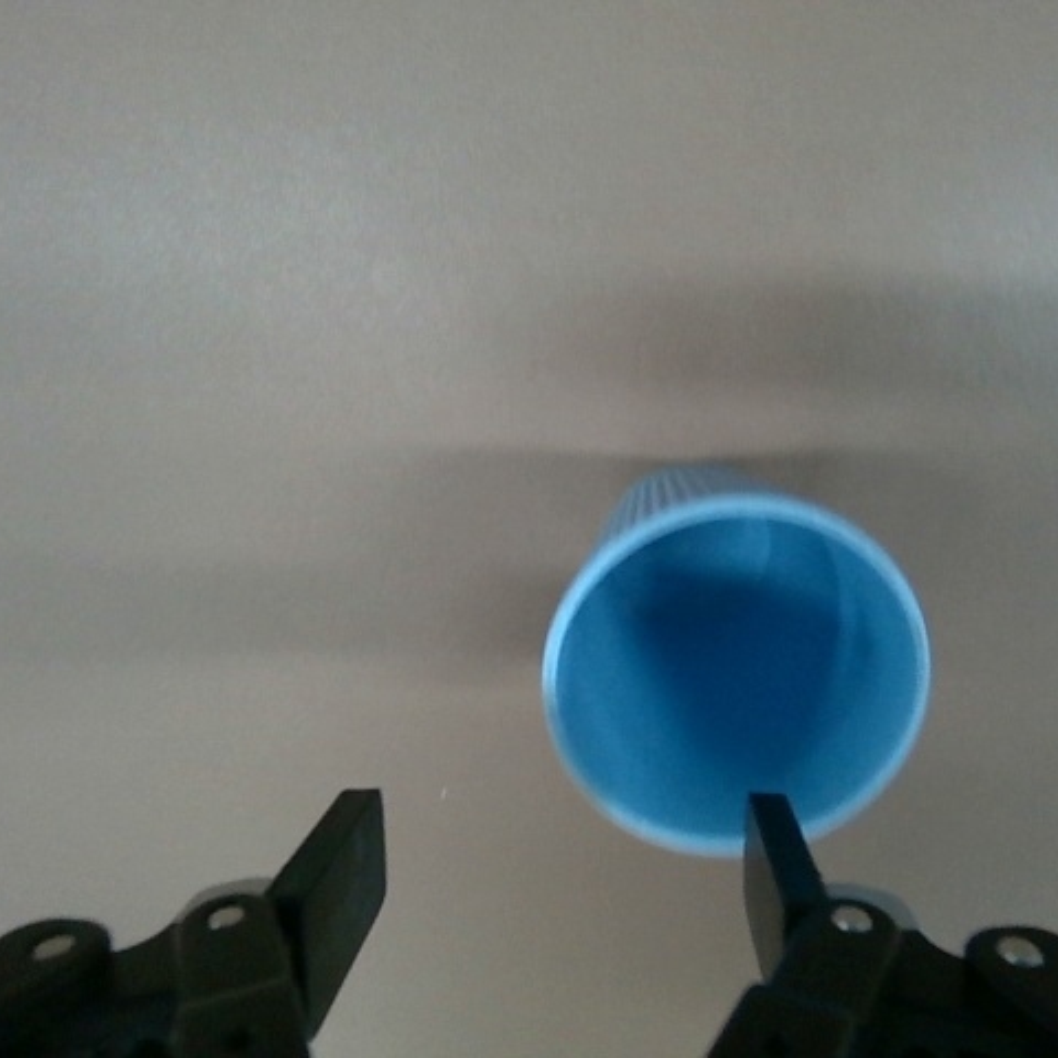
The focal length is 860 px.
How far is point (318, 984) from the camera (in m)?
0.12
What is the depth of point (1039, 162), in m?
0.25
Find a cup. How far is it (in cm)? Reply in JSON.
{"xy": [737, 640], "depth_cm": 27.9}
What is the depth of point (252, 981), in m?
0.09
